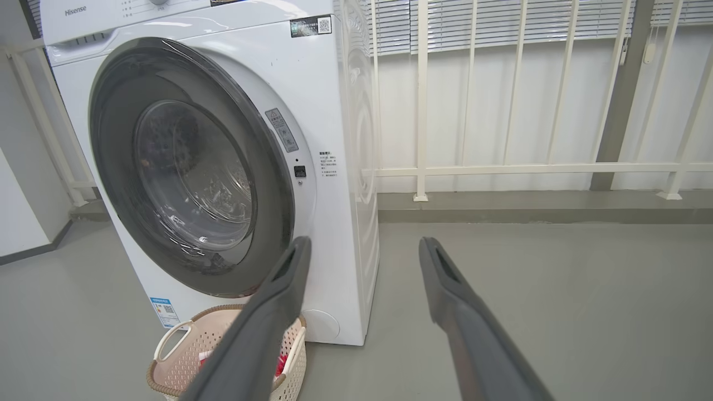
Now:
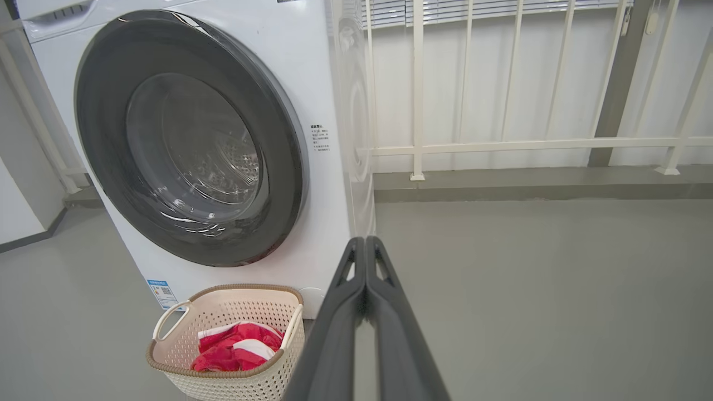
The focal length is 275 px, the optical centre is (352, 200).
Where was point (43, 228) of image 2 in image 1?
[48, 240]
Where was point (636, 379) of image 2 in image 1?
out of view
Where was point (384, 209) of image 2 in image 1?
[387, 229]
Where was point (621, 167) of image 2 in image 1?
[624, 192]
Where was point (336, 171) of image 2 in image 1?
[342, 195]
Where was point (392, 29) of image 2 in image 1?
[397, 56]
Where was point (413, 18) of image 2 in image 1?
[418, 46]
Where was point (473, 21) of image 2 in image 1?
[476, 49]
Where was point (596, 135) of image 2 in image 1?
[597, 159]
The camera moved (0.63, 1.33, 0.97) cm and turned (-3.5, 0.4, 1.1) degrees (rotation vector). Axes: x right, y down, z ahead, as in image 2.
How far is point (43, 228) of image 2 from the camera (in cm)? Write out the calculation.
In image 1: (48, 240)
Lens distortion: too large to triangulate
Estimated depth: about 129.8 cm
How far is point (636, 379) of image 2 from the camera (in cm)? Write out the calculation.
In image 1: out of view, so can't triangulate
Estimated depth: about 45.2 cm
